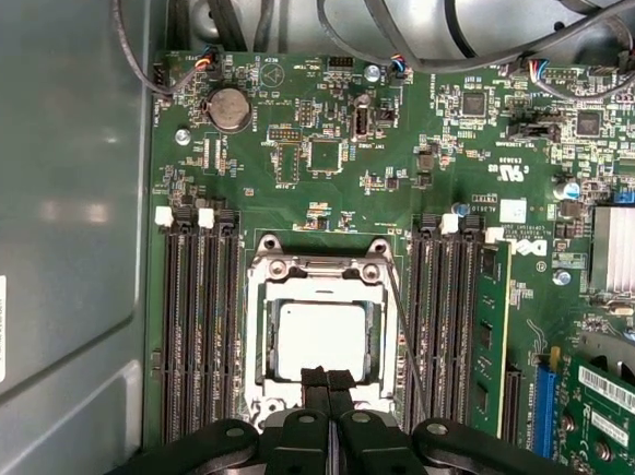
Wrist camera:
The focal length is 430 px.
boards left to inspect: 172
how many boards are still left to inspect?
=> there are 172 boards left to inspect.
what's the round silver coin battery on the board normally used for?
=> it normally keeps the clock and bios settings powered when the computer is off.
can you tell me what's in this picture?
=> a black gripper is reaching over a green computer motherboard with a processor in its socket, memory slots on both sides and some cables along the top.
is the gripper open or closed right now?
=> it looks closed, with the two fingertips right next to each other.
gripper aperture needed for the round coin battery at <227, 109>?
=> 2.0 centimeters
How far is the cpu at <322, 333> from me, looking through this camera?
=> 21.2 centimeters
